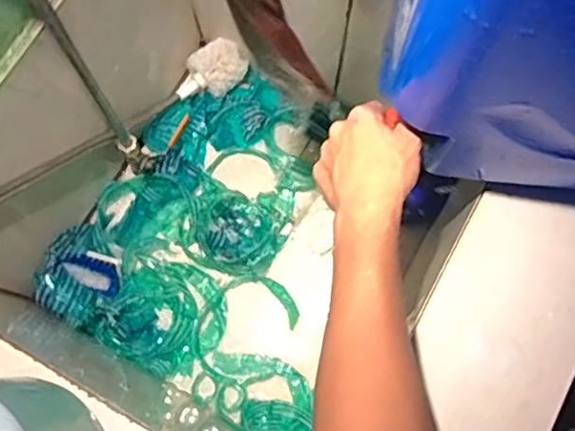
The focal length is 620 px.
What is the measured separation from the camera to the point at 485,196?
58.2 cm

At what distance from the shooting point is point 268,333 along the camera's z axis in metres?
0.908

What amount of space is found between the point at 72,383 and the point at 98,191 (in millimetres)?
469

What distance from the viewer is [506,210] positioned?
578 mm

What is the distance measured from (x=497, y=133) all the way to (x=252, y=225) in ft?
1.854

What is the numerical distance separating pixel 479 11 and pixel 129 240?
71.7 cm

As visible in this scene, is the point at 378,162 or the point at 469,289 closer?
the point at 378,162

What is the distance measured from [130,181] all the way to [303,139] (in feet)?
0.926

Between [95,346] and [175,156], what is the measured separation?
0.308m

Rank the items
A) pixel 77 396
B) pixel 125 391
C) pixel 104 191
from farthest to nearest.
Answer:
pixel 104 191, pixel 125 391, pixel 77 396

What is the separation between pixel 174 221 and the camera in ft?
3.127

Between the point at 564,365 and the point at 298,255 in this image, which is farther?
the point at 298,255

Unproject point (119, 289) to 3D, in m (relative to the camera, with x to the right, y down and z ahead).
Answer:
(-0.245, 0.108, 0.903)

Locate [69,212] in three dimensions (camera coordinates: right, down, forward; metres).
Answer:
(-0.329, -0.005, 0.934)

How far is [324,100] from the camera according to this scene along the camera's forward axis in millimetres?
610

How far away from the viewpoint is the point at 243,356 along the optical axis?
0.904 meters

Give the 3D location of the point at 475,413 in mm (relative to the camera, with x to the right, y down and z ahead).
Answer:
(162, 171, 529)

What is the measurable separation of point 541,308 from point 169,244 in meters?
0.566

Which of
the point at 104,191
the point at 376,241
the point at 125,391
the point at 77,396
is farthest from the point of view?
the point at 104,191

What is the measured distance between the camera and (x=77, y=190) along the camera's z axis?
0.944 metres

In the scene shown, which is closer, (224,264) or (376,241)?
(376,241)

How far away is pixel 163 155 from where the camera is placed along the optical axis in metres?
0.930

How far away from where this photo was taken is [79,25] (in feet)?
3.039
